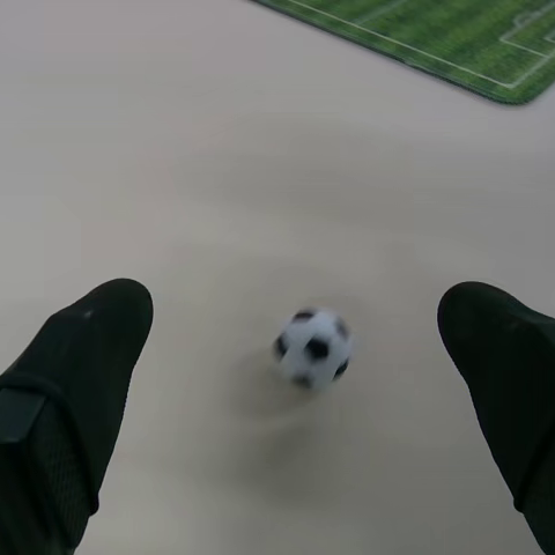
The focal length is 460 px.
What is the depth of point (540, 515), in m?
0.07
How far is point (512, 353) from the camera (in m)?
0.08
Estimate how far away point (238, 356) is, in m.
0.13
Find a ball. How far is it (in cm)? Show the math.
Position in the image: (313, 347)
Opposite edges: (292, 380), (338, 315)
Size in the image = √((338 - 292)² + (380 - 315)²) = 80 px
Real size ≈ 2.2 cm
Distance = focal length × real size / size in the image = 460 × 2.2 / 80 = 12.7 cm
